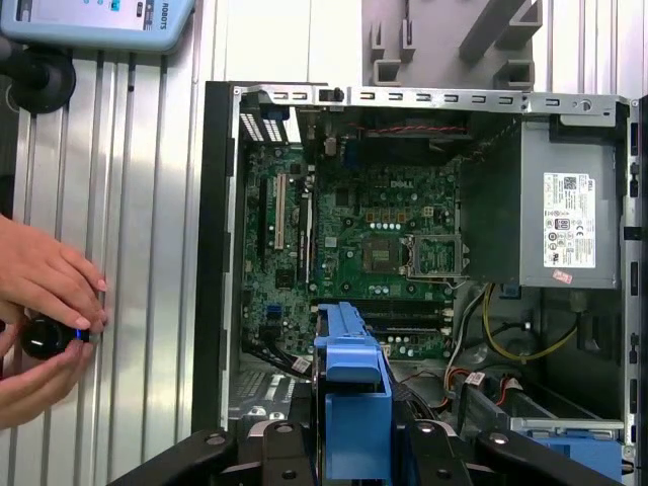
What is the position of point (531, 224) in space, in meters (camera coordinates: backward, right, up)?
(-0.327, 0.171, 0.019)

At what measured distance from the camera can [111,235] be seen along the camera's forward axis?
489mm

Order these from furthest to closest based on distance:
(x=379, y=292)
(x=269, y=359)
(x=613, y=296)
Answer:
(x=379, y=292), (x=269, y=359), (x=613, y=296)

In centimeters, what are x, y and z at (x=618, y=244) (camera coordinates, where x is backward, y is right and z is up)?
(-32.4, 24.2, 0.3)

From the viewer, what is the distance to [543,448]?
0.103 m

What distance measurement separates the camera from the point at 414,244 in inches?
18.22

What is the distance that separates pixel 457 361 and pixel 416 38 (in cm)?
39.1

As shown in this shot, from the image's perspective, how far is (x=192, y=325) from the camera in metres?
0.484

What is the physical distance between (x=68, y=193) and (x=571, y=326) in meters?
0.592

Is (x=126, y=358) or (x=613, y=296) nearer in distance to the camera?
(x=613, y=296)

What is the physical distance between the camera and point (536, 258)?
1.066 feet

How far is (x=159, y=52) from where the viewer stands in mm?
472

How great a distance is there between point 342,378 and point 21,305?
18.61 inches

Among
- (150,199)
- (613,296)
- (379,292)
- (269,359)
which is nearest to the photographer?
(613,296)

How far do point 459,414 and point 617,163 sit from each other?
26.9 centimetres

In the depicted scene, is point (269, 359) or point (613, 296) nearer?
point (613, 296)

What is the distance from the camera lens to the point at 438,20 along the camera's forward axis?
489 mm

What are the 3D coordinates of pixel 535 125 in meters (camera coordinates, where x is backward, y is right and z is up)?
(-0.329, 0.176, 0.101)

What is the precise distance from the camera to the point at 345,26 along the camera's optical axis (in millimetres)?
498

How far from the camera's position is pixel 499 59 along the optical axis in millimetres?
487

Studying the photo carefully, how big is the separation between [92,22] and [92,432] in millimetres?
488

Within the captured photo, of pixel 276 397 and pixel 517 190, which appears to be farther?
pixel 276 397

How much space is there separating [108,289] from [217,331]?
9.93 inches
